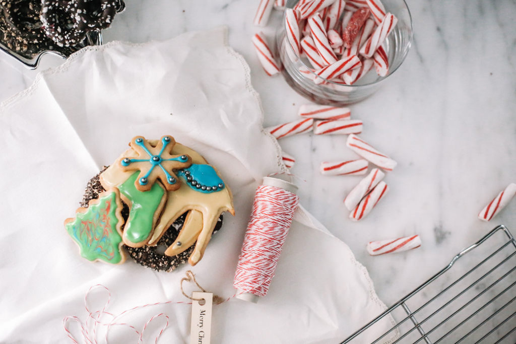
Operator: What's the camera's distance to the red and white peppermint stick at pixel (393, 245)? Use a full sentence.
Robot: The red and white peppermint stick at pixel (393, 245) lies at roughly 52.2 cm from the camera.
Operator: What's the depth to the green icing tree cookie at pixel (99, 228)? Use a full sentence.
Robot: From the viewpoint of this photo, the green icing tree cookie at pixel (99, 228) is 44.8 cm away.
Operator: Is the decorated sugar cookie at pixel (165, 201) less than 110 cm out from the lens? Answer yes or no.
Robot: Yes
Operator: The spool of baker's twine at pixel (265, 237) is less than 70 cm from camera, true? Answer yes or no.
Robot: Yes
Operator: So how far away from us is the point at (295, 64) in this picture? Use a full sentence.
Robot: The z-distance from the camera to the point at (295, 64) is 50.8 cm.
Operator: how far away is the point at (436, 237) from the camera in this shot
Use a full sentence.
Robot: Seen from the camera, the point at (436, 237) lies at a depth of 53.8 cm.
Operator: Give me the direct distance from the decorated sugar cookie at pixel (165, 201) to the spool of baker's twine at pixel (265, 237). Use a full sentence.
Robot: The straight-line distance between the decorated sugar cookie at pixel (165, 201) and the spool of baker's twine at pixel (265, 237) is 7.8 cm.
